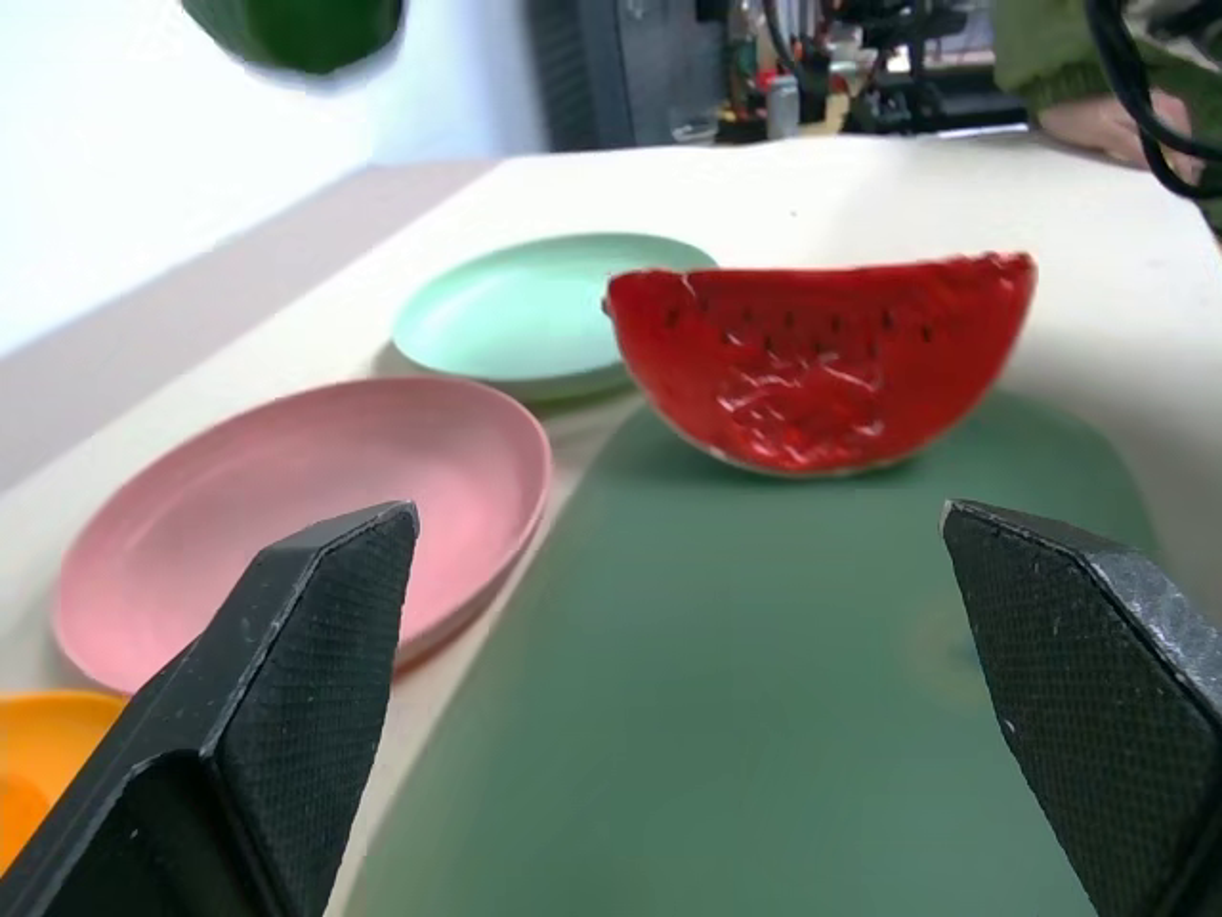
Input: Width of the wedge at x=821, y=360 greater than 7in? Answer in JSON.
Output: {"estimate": false}
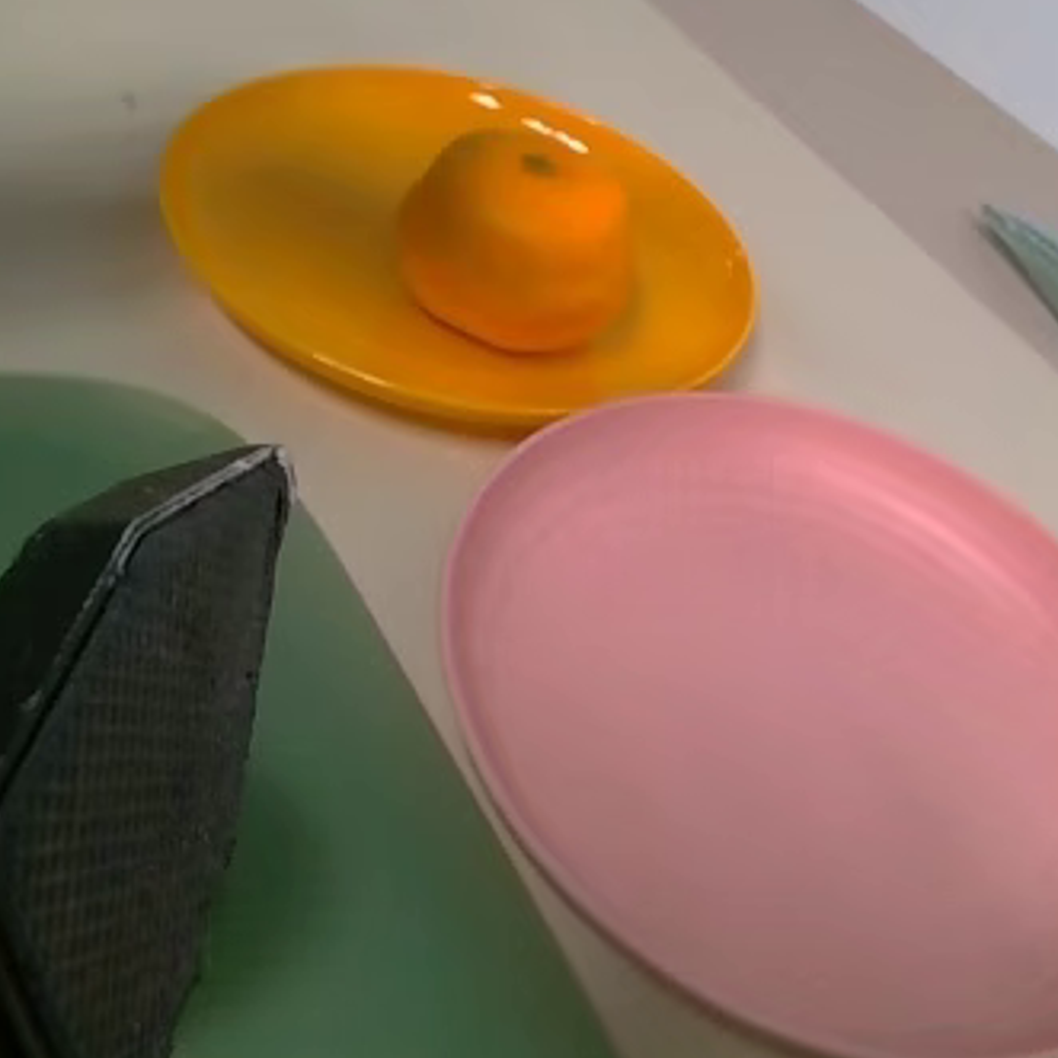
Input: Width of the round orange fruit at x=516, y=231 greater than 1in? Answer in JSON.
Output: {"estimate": true}
